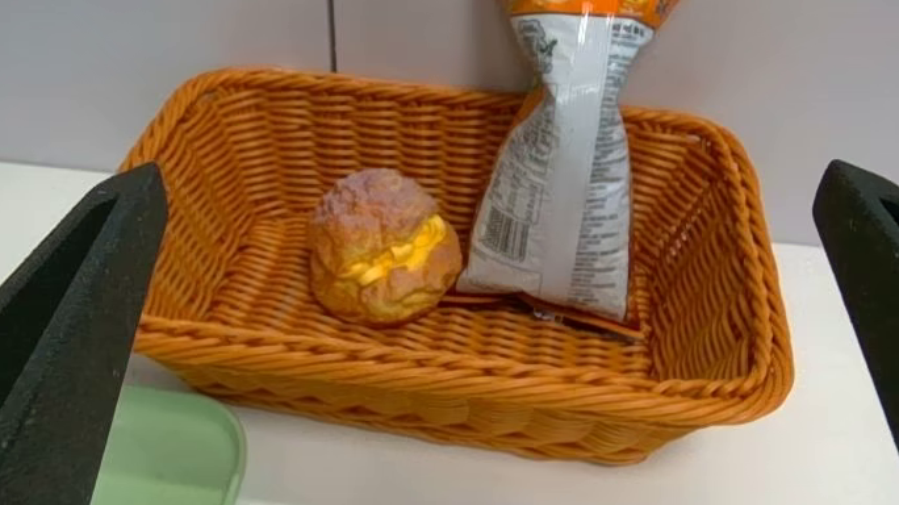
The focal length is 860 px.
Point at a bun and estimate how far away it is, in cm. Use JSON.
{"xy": [383, 249], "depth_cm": 40.7}
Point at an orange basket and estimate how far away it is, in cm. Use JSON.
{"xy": [709, 391], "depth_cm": 30.8}
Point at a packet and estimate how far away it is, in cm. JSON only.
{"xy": [577, 117], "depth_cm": 36.7}
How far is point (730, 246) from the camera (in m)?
0.387
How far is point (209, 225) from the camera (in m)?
0.451
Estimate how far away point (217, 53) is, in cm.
47.0
